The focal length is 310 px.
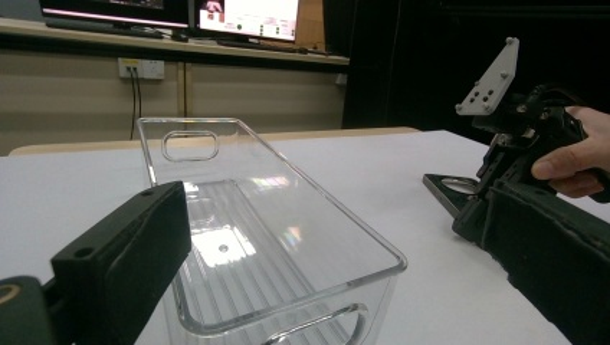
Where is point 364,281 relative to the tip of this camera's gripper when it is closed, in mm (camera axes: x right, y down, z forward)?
(15, 38, 18)

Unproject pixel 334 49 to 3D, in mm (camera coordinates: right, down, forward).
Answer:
(217, -921, 2329)

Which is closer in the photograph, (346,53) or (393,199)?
(393,199)

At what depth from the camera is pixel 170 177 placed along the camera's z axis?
0.327 meters

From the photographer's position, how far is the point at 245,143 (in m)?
0.319

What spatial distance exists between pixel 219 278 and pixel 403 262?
13.8cm

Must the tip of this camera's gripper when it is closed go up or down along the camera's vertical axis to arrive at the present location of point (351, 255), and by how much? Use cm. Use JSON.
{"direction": "down", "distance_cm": 4.0}

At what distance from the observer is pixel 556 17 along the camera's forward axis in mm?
1106

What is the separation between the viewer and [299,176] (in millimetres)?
224

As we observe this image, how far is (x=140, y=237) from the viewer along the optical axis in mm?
68

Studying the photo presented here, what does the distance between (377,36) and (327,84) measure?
20.26 inches

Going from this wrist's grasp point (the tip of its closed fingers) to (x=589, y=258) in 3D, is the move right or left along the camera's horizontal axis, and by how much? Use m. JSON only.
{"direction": "right", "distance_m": 0.045}

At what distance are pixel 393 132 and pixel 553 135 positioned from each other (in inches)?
19.50

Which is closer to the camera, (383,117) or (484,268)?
(484,268)

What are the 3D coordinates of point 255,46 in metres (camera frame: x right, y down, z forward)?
(-0.286, -0.720, 1.779)

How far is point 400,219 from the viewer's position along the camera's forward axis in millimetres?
333

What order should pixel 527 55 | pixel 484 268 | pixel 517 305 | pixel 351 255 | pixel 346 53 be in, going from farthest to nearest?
pixel 346 53 → pixel 527 55 → pixel 484 268 → pixel 517 305 → pixel 351 255

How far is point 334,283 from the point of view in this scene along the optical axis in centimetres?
20.0

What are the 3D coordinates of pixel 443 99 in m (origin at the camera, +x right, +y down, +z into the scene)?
(0.676, -0.355, 1.518)

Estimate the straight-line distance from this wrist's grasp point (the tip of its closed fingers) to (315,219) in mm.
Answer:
101

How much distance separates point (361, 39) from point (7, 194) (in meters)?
1.463

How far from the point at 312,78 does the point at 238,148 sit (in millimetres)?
1640

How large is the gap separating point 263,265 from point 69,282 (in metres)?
0.192

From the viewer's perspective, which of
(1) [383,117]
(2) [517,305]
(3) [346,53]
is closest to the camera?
(2) [517,305]

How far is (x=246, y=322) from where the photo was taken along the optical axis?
0.347ft

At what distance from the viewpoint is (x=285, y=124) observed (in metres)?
1.891

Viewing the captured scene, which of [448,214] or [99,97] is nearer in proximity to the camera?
[448,214]
